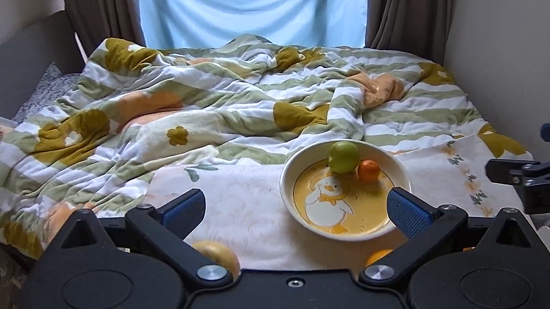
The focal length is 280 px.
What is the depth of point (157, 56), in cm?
96.9
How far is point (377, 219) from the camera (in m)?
0.375
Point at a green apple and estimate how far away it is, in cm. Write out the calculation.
Location: (343, 153)
Endpoints: (344, 141), (344, 172)
Apparent size = 172 − 141 = 31 px
Actual size ≈ 4.9 cm
Depth = focal length × actual size ÷ apparent size = 280 × 4.9 ÷ 31 = 44.3 cm
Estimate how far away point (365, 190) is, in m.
0.420
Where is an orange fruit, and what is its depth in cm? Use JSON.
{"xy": [368, 170], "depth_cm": 42.0}
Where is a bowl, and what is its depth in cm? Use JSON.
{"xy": [349, 212], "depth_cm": 38.7}
